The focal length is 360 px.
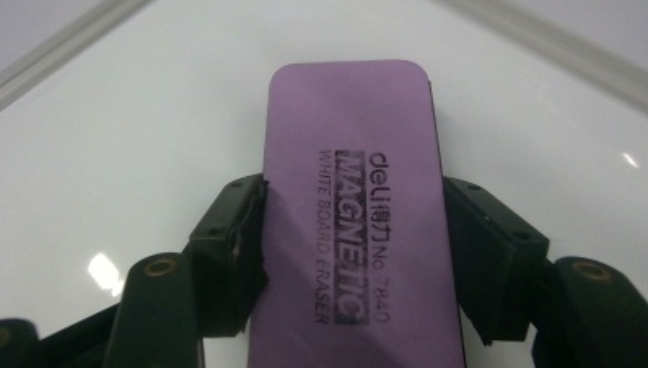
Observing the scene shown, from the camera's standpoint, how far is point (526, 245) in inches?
2.53

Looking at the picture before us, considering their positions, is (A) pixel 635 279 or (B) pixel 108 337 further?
(A) pixel 635 279

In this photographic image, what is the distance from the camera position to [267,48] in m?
0.155

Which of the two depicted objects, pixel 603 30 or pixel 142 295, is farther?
pixel 603 30

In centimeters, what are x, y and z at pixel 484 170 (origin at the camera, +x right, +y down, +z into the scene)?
(5.7, -0.5, 12.8)

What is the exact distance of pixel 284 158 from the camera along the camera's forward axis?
0.092m

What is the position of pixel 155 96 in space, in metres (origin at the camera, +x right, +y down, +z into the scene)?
(-0.072, -0.037, 0.148)

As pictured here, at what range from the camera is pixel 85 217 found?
0.426 ft

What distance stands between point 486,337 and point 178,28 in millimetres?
170

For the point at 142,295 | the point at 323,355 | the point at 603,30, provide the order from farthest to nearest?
the point at 603,30
the point at 323,355
the point at 142,295

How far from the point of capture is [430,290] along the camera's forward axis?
7.9 centimetres

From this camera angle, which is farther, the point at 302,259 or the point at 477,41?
the point at 477,41

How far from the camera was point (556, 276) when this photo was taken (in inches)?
2.50

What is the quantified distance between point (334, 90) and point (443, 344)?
0.068 meters

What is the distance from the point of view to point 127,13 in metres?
0.165

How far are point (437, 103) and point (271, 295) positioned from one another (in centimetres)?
9.9

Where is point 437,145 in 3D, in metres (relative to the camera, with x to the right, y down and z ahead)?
(0.029, -0.010, 0.092)

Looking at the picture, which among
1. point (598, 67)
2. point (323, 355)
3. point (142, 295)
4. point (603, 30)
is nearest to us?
point (142, 295)

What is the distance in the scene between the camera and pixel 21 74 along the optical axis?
0.524 ft

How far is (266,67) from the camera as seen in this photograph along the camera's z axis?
0.151m

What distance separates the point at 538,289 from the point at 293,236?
5.1cm

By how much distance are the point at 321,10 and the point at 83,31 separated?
0.112 m

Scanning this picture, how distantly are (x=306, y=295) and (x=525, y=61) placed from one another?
13.0 cm
